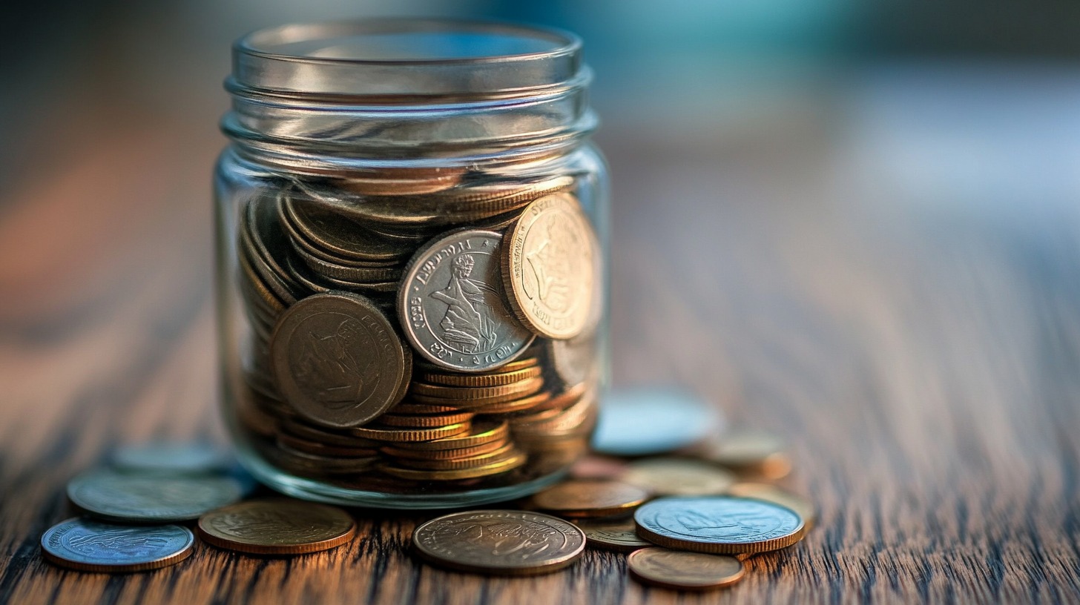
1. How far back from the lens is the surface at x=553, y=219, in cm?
The camera is separated from the surface at x=553, y=219 by 25.5 cm.
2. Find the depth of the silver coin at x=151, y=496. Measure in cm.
The silver coin at x=151, y=496 is at a depth of 26.7 cm.
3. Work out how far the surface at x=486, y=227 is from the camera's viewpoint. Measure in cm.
From the lens, the surface at x=486, y=227 is about 24.8 cm away.
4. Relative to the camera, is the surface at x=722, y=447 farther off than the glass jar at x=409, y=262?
yes
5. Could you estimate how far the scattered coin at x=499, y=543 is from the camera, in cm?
The depth at the scattered coin at x=499, y=543 is 24.6 cm.
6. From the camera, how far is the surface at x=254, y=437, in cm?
The depth at the surface at x=254, y=437 is 26.7 cm.
